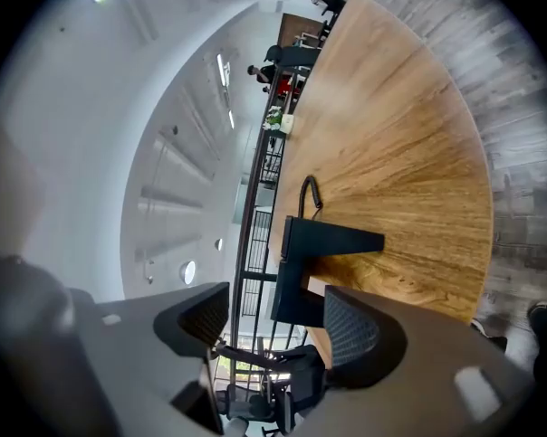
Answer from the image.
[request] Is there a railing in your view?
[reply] Yes, a dark railing runs alongside the table.
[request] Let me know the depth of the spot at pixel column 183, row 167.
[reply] 150.9 in
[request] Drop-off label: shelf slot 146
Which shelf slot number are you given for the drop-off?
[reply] Slot 146
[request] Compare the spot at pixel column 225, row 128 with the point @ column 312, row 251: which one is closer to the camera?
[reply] The point @ column 312, row 251
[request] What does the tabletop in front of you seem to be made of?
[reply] Wood or wood-look laminate
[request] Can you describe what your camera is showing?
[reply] A sideways wide-angle view shows a dark, angular object with a coiled cable on a rounded table beside a railing, with office chairs and people in the background and my gripper's jaws in front.
